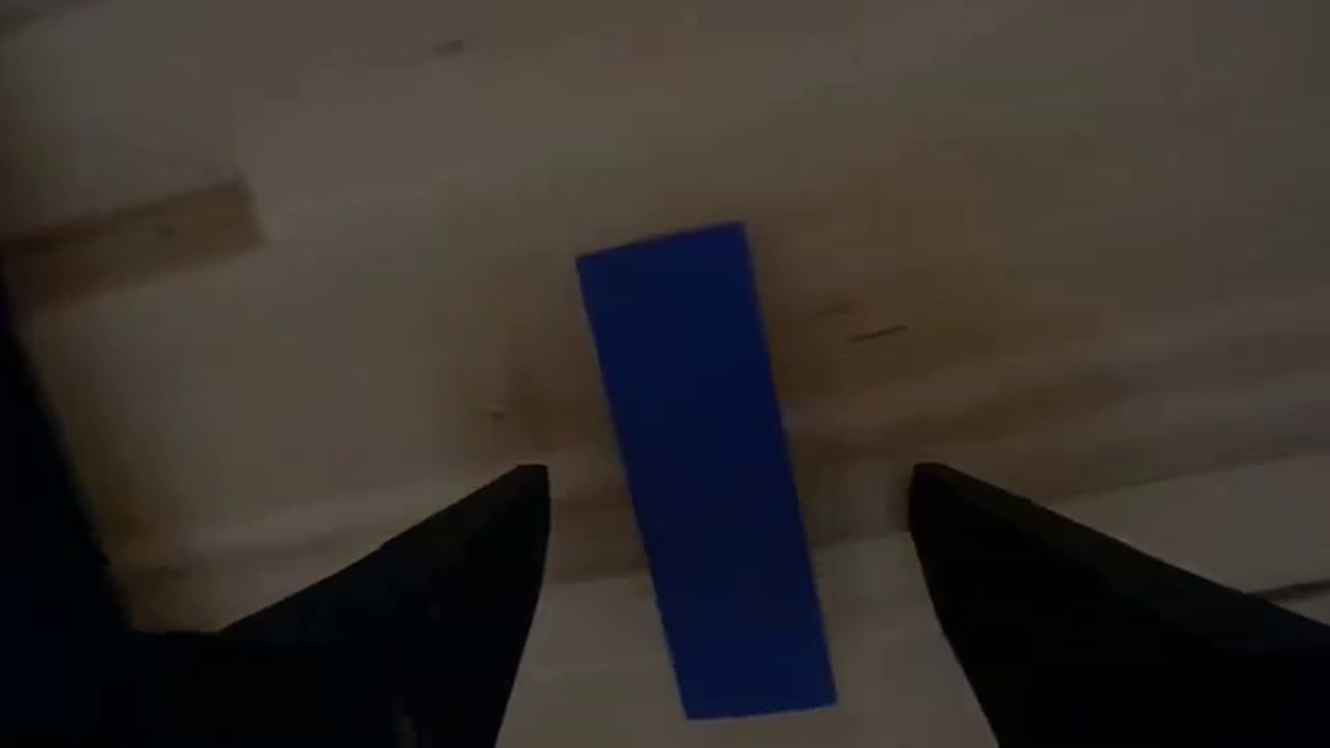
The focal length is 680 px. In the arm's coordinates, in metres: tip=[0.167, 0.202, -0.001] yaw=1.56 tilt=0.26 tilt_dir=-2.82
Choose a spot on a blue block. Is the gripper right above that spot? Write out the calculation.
Blue block: pixel (703, 468)
Spot straight below the gripper: (732, 497)
Gap right in the picture ≈ -0.005 m
Gap up in the picture ≈ 0.005 m
Picture right, in the arm's axes = (cos(yaw), sin(yaw)) = (cos(1.56), sin(1.56)) = (0.011, 1.000)
Picture up, in the arm's axes = (-sin(yaw), cos(yaw)) = (-1.000, 0.011)
Move = gap right × picture right + gap up × picture up = -0.005 × (0.011, 1.000) + 0.005 × (-1.000, 0.011) = (-0.005, -0.005) m
New position = tip + move = (0.167, 0.202) + (-0.005, -0.005) = (0.162, 0.197) m
Distance to move = √((-0.005)² + (-0.005)²) = 0.007 m
Lined up (within 0.02 m)? 0.007 < 0.02, so yes
